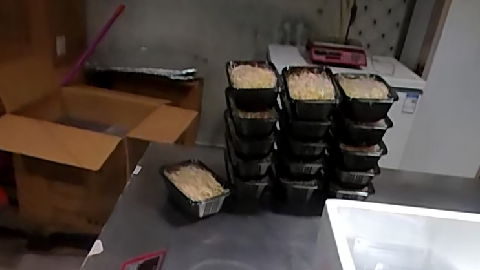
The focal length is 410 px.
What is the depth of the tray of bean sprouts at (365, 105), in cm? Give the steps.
Endpoints: (339, 96), (398, 96)
Real size ≈ 14.4 cm
Size in pixels = 398 - 339 = 59 px
Distance = focal length · real size / size in pixels = 410 · 14.4 / 59 = 100.1 cm
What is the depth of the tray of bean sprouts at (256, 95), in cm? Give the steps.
Endpoints: (225, 90), (278, 90)
Real size ≈ 12.7 cm
Size in pixels = 278 - 225 = 53 px
Distance = focal length · real size / size in pixels = 410 · 12.7 / 53 = 98.2 cm
